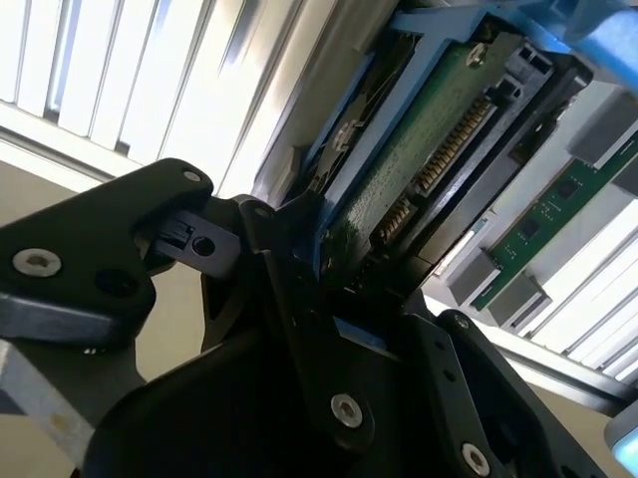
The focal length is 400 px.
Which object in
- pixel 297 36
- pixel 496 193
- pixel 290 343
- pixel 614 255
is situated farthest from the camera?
pixel 614 255

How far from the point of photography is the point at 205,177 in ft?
0.372

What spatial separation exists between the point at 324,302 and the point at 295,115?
154mm

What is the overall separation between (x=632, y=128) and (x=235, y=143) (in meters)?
0.209

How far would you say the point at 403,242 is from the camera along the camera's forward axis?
0.346 ft

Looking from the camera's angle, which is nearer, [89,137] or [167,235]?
[167,235]

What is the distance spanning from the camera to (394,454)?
0.230ft

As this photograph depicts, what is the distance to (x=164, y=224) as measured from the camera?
0.327 feet

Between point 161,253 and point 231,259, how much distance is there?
0.018 meters

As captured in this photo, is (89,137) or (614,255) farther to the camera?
(614,255)

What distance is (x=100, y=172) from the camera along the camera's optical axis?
0.804 ft

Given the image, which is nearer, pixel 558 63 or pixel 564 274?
pixel 558 63

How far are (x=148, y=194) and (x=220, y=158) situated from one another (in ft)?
0.488

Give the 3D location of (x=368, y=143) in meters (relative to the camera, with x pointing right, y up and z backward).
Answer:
(0.017, 0.031, -0.131)

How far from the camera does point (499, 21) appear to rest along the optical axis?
9.5cm

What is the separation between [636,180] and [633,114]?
0.043 meters

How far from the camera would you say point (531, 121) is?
89 mm

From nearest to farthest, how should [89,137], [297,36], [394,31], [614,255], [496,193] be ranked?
[496,193], [394,31], [297,36], [89,137], [614,255]

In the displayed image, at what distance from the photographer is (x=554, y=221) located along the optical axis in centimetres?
22.4

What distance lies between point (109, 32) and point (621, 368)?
435mm

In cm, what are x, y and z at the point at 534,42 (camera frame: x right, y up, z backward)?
(4.9, 4.3, -8.7)

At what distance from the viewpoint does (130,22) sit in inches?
7.90

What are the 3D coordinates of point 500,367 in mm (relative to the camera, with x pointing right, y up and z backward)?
(49, -35, -104)
